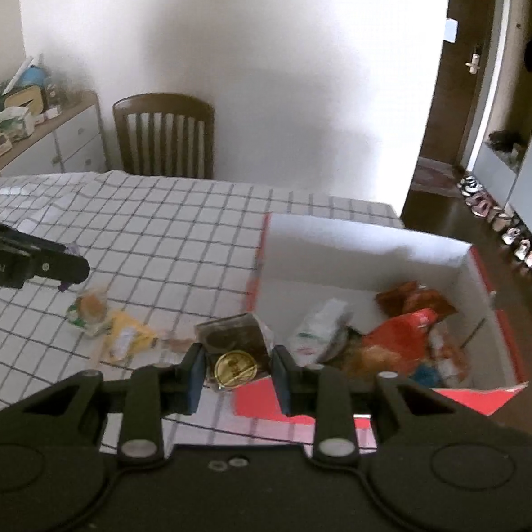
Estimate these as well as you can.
Input: Given the location of the box at (310, 261), what camera-frame translation (left/right, up/down, forward/back) would bring the gold coin at (235, 368) to it? (Unit: millimetres)
Output: Right: 93 mm / up: 56 mm / forward: 299 mm
Input: Is a finger opening of 36 mm wide enough for the gold coin? Reply YES or NO.
Output: YES
